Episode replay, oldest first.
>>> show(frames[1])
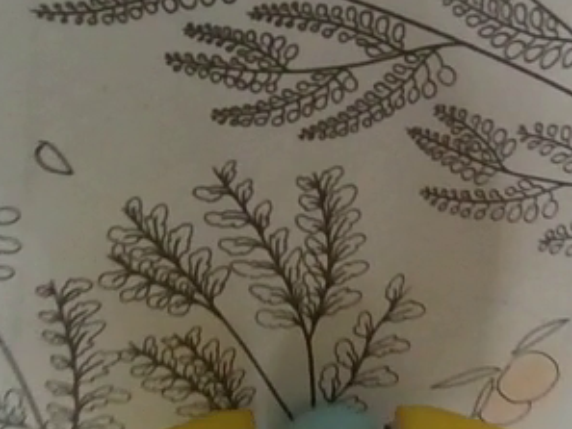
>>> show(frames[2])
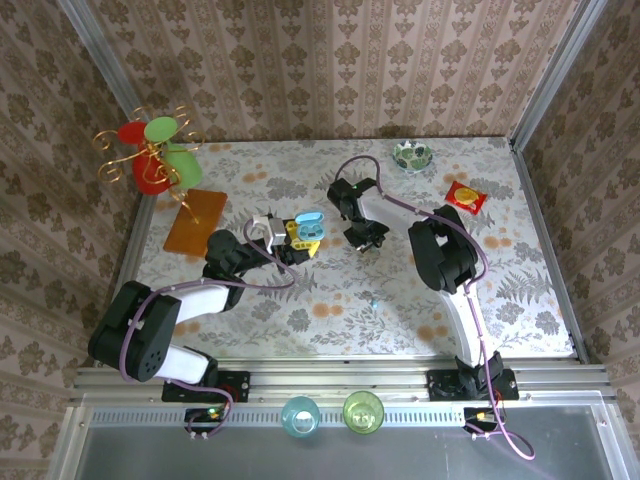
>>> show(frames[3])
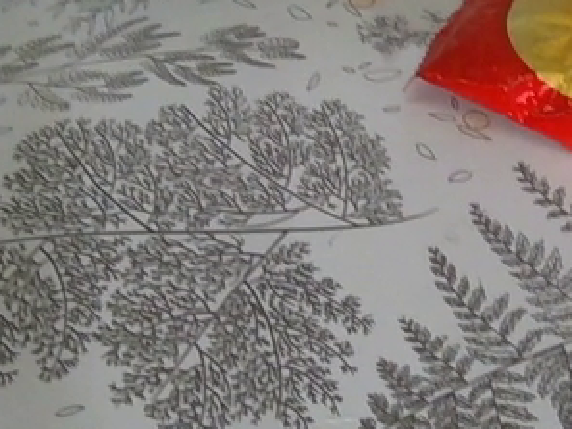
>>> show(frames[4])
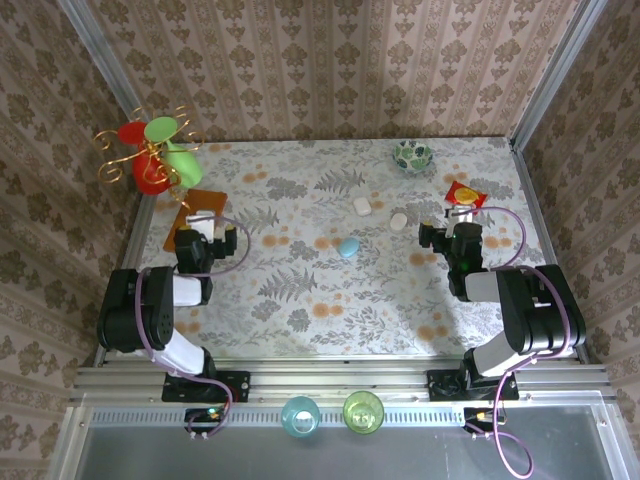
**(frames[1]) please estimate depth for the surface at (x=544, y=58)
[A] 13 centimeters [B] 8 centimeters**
B

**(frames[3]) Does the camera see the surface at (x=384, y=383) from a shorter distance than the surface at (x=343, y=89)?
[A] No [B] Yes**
B

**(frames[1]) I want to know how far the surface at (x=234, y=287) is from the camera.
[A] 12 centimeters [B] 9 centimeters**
B

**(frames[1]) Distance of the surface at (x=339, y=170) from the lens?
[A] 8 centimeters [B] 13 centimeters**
A

